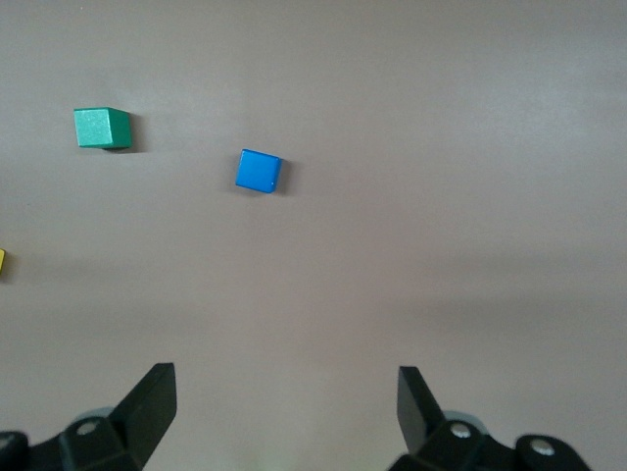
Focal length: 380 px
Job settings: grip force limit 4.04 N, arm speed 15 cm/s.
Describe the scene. A green block and a blue block sit apart on a plain greyish surface, with a bit of something yellow at the left edge. Two black gripper fingers reach in from the bottom, open and empty.
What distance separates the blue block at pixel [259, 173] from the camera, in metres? Approximately 0.505 meters
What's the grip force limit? The grip force limit is 4.04 N.
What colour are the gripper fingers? Black
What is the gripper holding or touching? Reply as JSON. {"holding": null, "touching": null}
